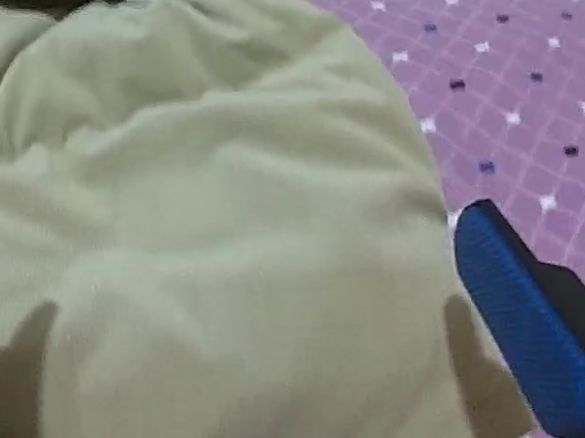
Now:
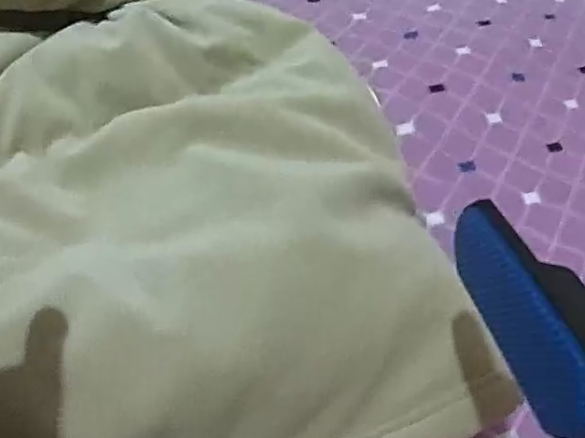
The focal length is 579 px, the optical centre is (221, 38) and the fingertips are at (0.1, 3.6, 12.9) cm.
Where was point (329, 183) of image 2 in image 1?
[368, 192]
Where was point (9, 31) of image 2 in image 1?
[20, 9]
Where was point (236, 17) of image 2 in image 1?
[266, 9]
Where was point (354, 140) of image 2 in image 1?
[392, 147]
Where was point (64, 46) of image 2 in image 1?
[82, 32]
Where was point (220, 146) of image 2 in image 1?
[253, 149]
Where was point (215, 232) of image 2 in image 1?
[251, 243]
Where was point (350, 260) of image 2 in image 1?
[389, 274]
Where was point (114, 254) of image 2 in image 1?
[137, 261]
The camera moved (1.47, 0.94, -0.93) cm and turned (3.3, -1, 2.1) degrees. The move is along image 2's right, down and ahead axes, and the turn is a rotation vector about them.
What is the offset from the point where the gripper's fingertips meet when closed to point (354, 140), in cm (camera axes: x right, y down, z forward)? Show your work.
Match in image 1: (392, 147)
Lens distortion: small
With the camera's turn undone = (392, 147) rotated by (-3.3, 1, -2.1) degrees = (410, 176)
Parallax in x = 410 - 354 = 56 px
Pixels from centre = 410 - 221 = 189 px
Depth = (focal length · move right - pixels from centre · move ahead) / parallax = (579 · 1.47 - 189 · (-0.93)) / 56 = (851.13 - (-175.77)) / 56 = 1026.9 / 56 = 18.3 cm
Right of the camera = (x - centre x) · depth / focal length = (354 - 221) · 18.3 / 579 = 4.2 cm
Down from the camera = (y - centre y) · depth / focal length = (140 - 38) · 18.3 / 579 = 3.2 cm
From the fingertips = (right, down, depth) - fingertips = (4.2, 3.2, 18.3) - (0.1, 3.6, 12.9) = (4.1, -0.4, 5.4) cm
Between the fingers? no
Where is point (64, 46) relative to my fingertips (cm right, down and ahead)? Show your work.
Match in image 1: (82, 32)
Lens distortion: small
With the camera's turn undone = (82, 32) rotated by (-3.3, 1, -2.1) degrees = (93, 70)
Parallax in x = 93 - 64 = 29 px
Pixels from centre = 93 - 221 = -128 px
Depth = (focal length · move right - pixels from centre · move ahead) / parallax = (579 · 1.47 - (-128) · (-0.93)) / 29 = (851.13 - 119.04) / 29 = 732.09 / 29 = 25.2 cm
Right of the camera ≈ -7.0 cm
Down from the camera ≈ 0.3 cm
From the fingertips = (right, down, depth) - fingertips = (-7.0, 0.3, 25.2) - (0.1, 3.6, 12.9) = (-7.1, -3.3, 12.3) cm
Between the fingers? no
